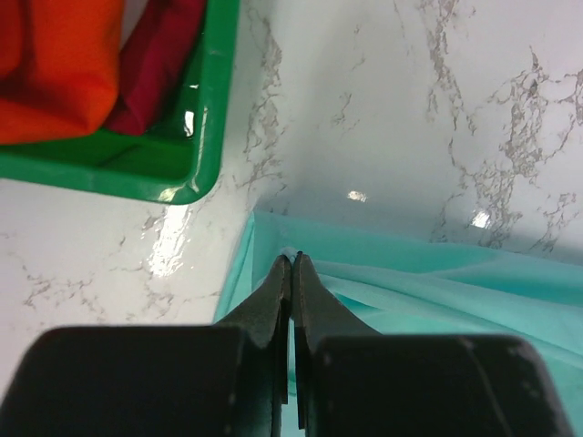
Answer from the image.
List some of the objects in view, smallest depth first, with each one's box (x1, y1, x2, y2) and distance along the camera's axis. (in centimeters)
orange cloth: [0, 0, 124, 144], 13.8 cm
dark red cloth: [105, 0, 206, 135], 16.4 cm
green plastic tray: [0, 0, 240, 204], 17.2 cm

